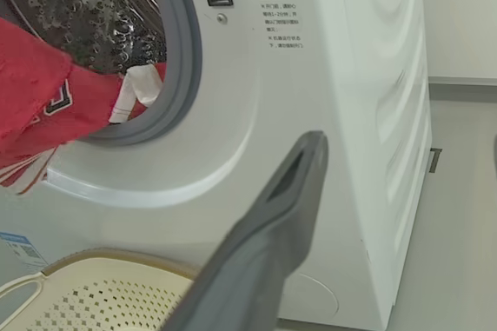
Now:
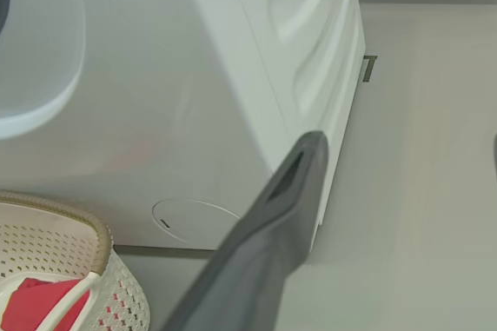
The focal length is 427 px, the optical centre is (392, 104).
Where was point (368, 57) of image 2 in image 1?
[434, 150]
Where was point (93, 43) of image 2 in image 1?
[253, 139]
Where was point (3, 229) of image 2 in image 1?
[125, 285]
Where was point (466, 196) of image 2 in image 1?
out of view
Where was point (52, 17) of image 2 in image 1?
[222, 118]
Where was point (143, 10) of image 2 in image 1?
[298, 119]
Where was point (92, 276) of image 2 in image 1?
out of view
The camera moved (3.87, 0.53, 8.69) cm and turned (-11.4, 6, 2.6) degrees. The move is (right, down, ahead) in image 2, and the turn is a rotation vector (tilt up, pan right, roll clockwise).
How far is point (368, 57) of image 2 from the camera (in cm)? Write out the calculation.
Same point in image 1: (434, 150)
Lens distortion: small
Corrected for the turn = (434, 150) rotated by (11.4, -6, -2.6) degrees = (389, 64)
Parallax in x = 389 - 368 = 21 px
Pixels from centre = 389 - 392 = -3 px
Depth = (focal length * move right - pixels from centre * move ahead) / parallax = (427 * 3.87 - (-3) * 8.69) / 21 = (1652.49 - (-26.07)) / 21 = 1678.56 / 21 = 79.9 cm
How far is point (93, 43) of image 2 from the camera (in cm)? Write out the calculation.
Same point in image 1: (253, 139)
Lens distortion: too large to triangulate
Estimated depth ≈ 29.1 cm
